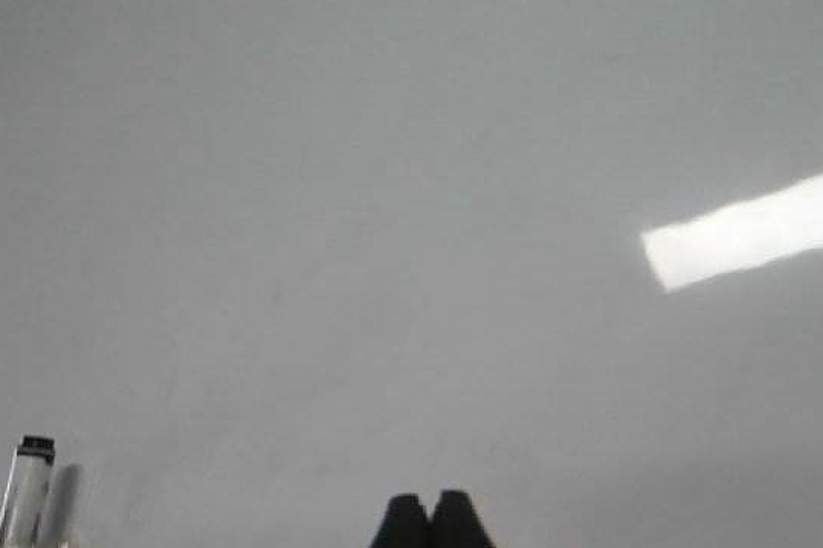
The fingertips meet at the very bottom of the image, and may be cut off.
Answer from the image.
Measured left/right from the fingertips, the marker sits 0.179m to the left.
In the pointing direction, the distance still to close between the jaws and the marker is 0.200m.
